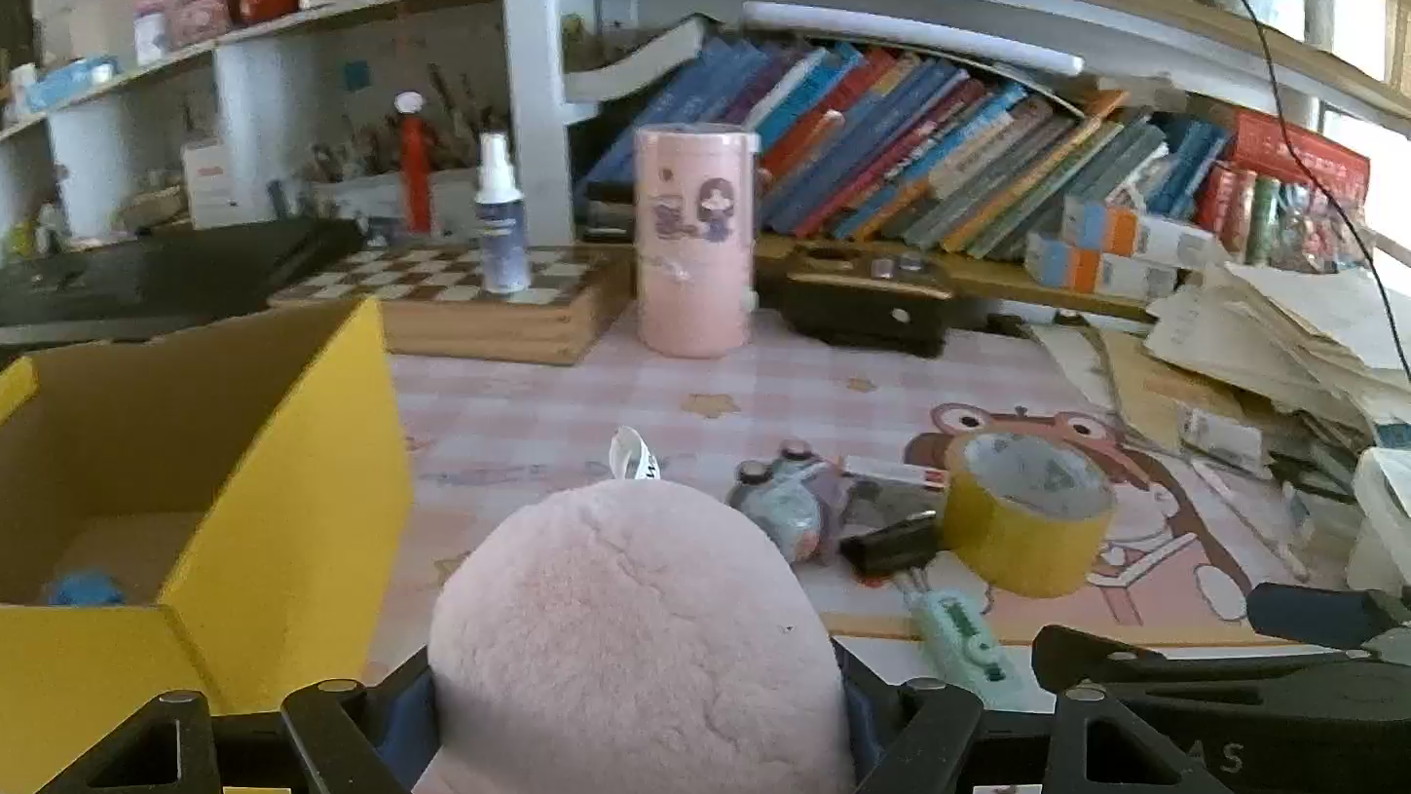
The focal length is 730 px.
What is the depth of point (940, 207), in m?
0.609
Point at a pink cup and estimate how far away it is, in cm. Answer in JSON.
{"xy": [693, 168], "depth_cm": 44.8}
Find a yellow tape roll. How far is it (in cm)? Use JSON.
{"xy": [1013, 520], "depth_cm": 29.5}
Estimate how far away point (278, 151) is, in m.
0.768
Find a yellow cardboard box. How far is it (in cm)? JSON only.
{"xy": [147, 463], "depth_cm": 35.5}
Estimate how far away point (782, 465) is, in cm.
32.8
